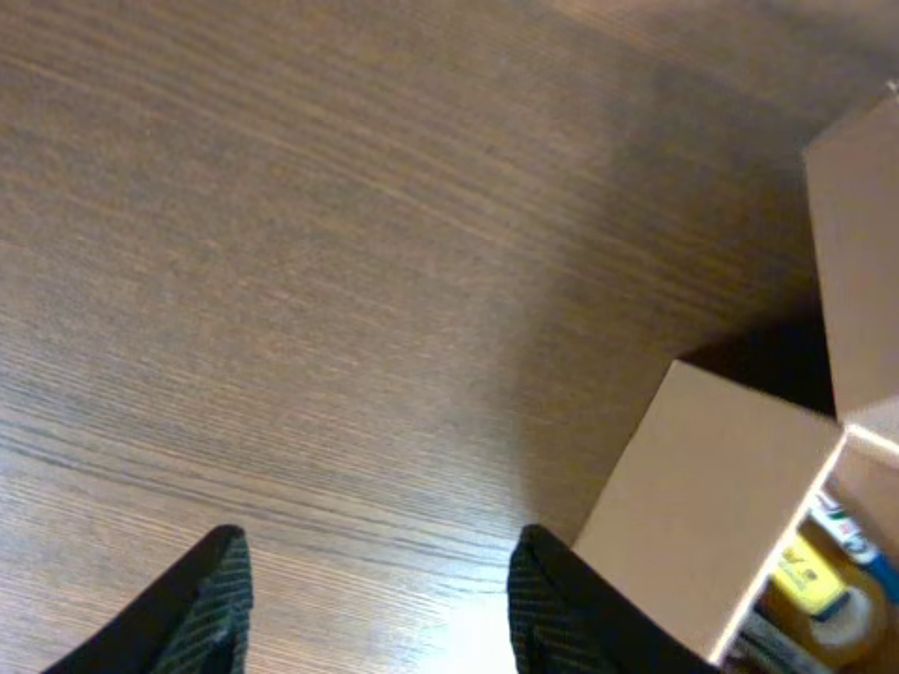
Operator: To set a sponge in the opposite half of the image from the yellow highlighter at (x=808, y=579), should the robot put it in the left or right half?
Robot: Left
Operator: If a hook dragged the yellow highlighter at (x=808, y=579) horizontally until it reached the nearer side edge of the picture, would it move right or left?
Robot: Right
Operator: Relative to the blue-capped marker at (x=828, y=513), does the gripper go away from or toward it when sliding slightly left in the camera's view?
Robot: Away from
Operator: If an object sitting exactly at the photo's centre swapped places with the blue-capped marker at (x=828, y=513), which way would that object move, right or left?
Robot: Right
